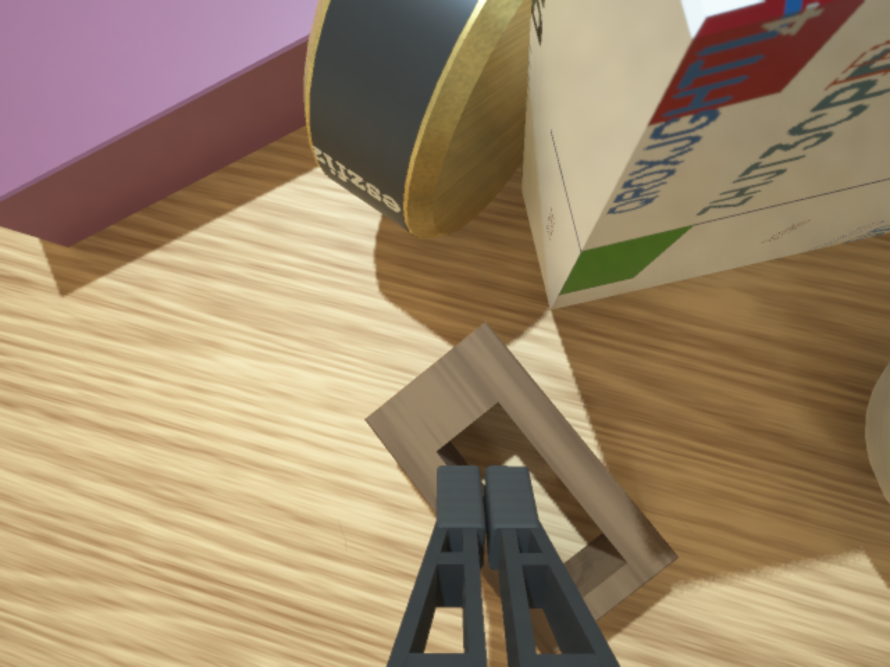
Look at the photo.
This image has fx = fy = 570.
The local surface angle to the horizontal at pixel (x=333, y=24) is 36°.
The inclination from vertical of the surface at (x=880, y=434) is 7°.
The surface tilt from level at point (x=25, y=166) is 0°.
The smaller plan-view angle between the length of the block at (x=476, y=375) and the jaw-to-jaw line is 51°.
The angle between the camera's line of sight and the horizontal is 82°.
